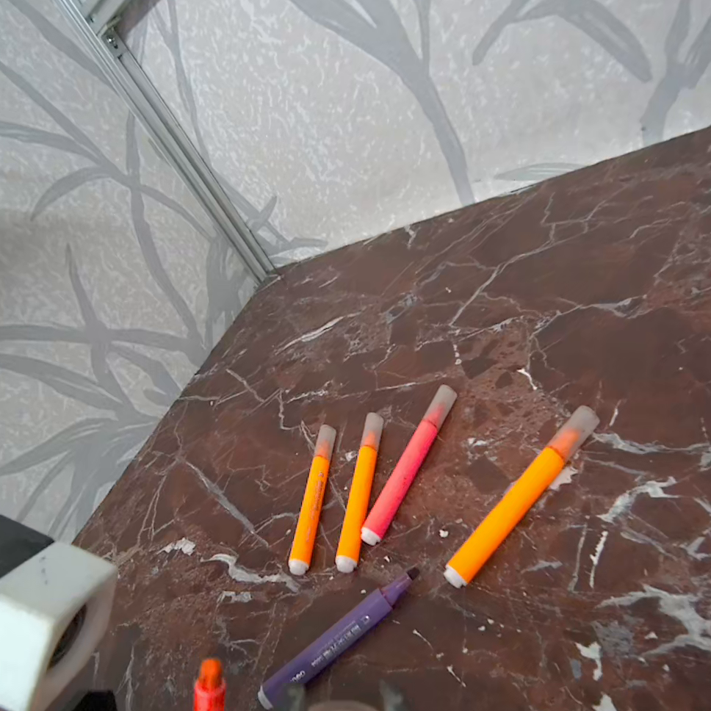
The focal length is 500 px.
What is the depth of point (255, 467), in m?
0.49
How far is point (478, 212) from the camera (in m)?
0.58
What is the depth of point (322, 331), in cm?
60.2
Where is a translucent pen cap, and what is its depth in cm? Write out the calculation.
Position in the image: (576, 429)
Endpoints: (557, 452), (592, 411)
Span in the image = √((592 − 557)² + (452 − 411)²) = 54 px
Real span ≈ 3.4 cm
Distance from the camera = focal length × real span / span in the image = 500 × 3.4 / 54 = 31.5 cm
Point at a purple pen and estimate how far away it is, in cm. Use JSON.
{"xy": [306, 665], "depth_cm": 30.5}
